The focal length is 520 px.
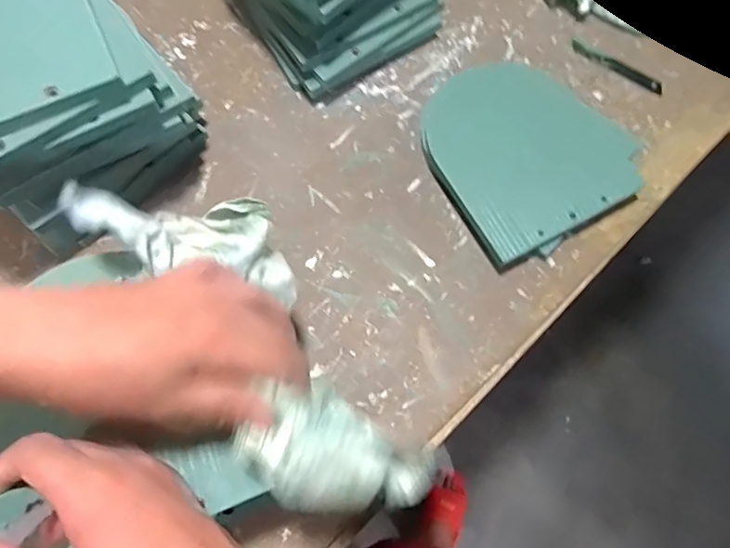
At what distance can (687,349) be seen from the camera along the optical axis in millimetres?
1669

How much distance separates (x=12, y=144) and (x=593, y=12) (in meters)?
0.535

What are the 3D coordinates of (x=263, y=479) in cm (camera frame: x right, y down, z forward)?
(-5.6, 11.3, 28.4)

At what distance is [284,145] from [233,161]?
0.162ft

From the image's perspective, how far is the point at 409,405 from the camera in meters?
0.408

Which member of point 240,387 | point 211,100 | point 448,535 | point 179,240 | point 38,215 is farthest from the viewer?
point 448,535

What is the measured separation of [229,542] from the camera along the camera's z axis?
247 mm

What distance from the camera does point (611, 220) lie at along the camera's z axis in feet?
1.513

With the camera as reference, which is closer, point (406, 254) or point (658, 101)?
point (406, 254)

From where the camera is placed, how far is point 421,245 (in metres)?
0.452

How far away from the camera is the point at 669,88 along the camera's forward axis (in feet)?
1.661

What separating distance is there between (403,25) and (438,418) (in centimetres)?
35.6

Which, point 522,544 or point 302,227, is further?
point 522,544

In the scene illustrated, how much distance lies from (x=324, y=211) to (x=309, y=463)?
258mm

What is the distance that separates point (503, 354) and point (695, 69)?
1.163 feet

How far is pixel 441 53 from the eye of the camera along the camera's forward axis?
0.519 meters

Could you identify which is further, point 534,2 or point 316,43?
point 534,2

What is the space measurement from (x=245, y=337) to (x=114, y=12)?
0.967 feet

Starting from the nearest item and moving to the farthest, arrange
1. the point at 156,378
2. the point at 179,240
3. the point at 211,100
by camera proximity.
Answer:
the point at 156,378 < the point at 179,240 < the point at 211,100

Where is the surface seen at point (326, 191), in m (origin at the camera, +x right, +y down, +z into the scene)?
(-0.035, -0.074, 0.467)

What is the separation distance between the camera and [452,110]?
48.2 cm

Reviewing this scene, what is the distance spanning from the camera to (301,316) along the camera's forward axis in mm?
430

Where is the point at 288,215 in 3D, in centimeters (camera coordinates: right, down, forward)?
(-6.8, -5.1, 45.7)
